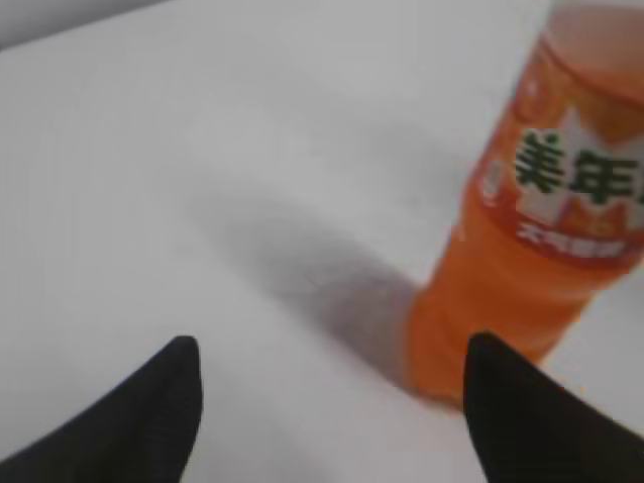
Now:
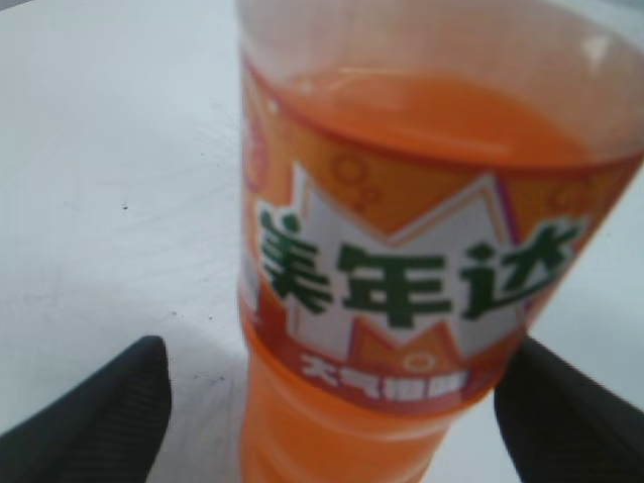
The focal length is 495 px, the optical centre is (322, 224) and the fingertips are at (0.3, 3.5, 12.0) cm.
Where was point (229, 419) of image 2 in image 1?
[389, 310]
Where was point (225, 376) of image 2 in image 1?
[386, 282]
